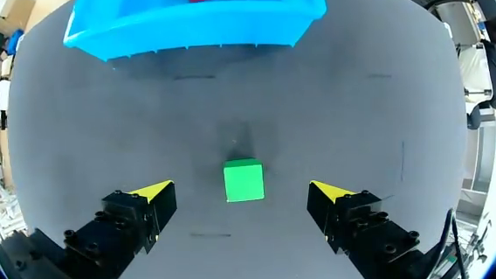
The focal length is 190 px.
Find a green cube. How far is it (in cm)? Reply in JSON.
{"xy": [244, 177], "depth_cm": 13.5}
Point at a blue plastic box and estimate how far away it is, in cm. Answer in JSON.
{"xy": [133, 9], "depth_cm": 16.2}
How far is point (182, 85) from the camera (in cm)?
16.3
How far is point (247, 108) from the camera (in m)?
0.166
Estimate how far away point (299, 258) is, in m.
0.161
